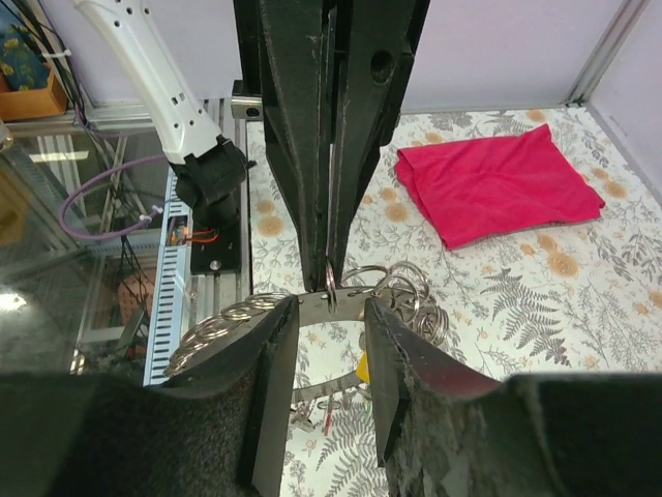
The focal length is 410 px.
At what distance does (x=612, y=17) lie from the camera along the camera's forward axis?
75.7 cm

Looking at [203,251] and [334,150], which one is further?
[203,251]

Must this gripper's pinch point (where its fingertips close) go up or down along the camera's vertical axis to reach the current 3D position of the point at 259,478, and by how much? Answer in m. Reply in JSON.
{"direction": "down", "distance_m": 0.021}

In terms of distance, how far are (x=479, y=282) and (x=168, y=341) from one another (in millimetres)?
435

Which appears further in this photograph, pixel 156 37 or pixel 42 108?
pixel 42 108

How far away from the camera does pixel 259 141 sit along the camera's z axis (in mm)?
732

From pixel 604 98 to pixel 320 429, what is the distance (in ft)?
2.844

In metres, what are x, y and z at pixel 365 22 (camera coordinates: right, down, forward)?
(0.010, -0.071, 0.124)

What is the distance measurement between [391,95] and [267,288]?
42.6 cm

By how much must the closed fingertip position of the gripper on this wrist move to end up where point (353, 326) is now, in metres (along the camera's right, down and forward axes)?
(0.025, 0.079, 0.390)

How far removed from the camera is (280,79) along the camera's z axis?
13.1 cm

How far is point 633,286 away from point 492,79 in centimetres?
48.9

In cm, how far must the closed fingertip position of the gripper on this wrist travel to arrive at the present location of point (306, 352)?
38.3

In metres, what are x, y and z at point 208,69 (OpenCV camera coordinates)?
(-0.234, -0.340, 0.746)

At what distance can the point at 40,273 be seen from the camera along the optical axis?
0.558m

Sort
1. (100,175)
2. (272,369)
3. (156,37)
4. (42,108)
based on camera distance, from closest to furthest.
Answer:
(272,369) → (156,37) → (100,175) → (42,108)

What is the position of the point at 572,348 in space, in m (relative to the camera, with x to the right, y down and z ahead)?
(0.318, 0.127, 0.537)

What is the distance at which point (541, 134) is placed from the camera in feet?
2.442

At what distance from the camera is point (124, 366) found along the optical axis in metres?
0.493

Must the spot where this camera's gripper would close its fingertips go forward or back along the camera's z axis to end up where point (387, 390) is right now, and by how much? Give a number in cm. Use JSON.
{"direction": "back", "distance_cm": 6.5}

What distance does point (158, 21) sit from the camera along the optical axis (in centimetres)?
66.3

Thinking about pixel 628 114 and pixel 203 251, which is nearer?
pixel 203 251

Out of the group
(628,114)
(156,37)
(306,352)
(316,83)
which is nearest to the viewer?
(316,83)

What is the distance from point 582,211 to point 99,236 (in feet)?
2.463

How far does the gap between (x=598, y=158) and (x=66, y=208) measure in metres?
0.926

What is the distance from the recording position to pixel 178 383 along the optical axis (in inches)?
2.78

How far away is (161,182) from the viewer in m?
0.668
